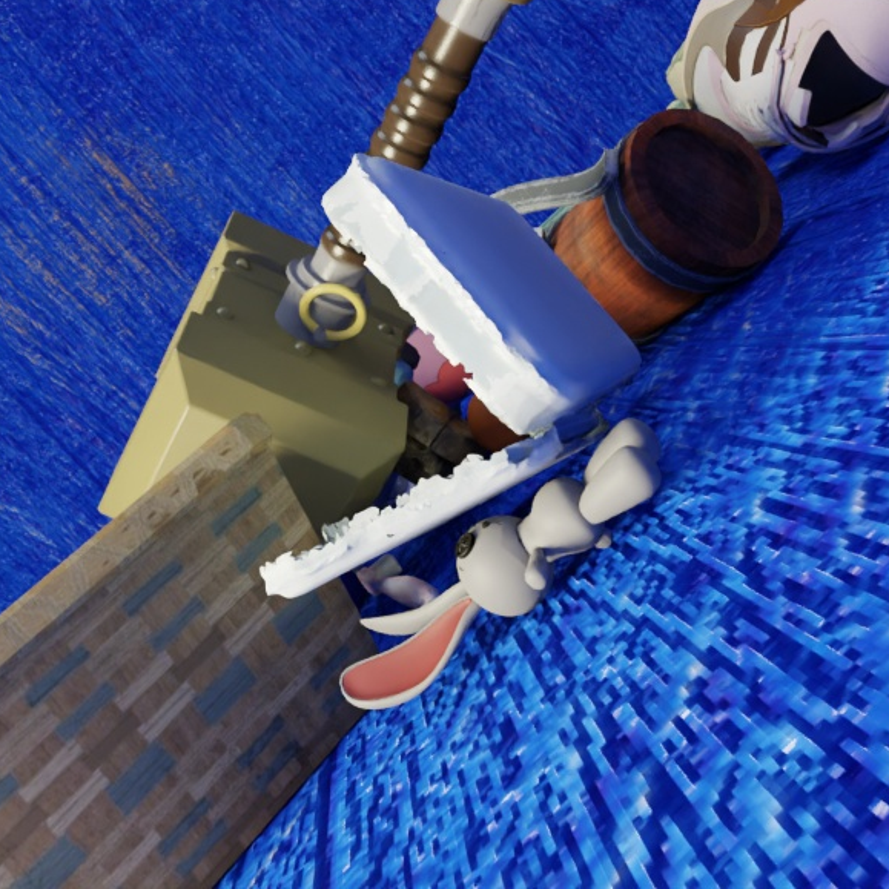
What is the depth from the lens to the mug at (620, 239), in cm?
64.0
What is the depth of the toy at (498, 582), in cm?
40.0
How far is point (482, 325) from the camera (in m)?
0.416
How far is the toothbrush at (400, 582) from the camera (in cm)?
57.4
